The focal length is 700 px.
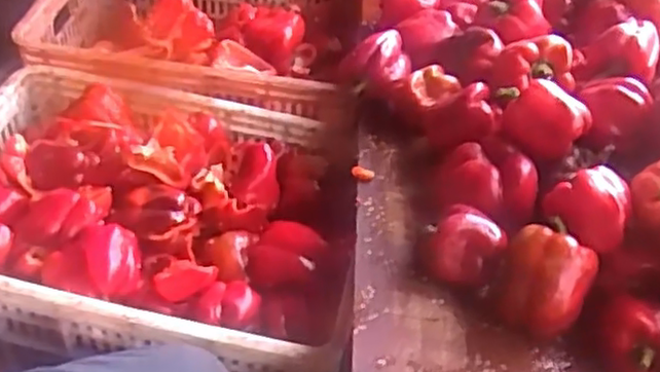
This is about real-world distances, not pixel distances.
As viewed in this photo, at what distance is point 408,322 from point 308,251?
16.7cm

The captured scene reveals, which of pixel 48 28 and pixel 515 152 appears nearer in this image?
pixel 515 152

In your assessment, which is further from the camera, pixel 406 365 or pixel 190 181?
pixel 190 181

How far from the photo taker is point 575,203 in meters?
0.64

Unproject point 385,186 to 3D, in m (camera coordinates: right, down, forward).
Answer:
(0.062, 0.001, 0.793)

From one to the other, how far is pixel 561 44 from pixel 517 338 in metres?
0.35

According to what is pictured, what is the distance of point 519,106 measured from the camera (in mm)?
696

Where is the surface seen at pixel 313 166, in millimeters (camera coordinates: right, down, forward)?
(-21, -24, 885)

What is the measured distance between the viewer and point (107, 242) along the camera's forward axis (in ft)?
2.54

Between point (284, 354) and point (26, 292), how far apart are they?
268 millimetres

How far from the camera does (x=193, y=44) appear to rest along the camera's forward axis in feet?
3.56

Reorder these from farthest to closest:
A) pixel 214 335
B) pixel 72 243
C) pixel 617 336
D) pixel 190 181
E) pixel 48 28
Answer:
pixel 48 28, pixel 190 181, pixel 72 243, pixel 214 335, pixel 617 336

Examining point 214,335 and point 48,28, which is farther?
point 48,28

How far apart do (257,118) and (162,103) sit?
0.13 meters

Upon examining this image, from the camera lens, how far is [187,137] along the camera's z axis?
85.6cm

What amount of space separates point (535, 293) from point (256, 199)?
36.6 centimetres

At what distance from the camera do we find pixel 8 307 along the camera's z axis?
747 millimetres

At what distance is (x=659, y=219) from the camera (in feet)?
2.07

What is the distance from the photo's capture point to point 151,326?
698 millimetres

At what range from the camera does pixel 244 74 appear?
1049 millimetres

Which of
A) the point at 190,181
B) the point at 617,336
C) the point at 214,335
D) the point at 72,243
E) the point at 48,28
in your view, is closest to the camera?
the point at 617,336

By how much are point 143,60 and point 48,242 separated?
1.113 ft

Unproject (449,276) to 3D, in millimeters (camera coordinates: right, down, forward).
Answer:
(115, 87, 673)
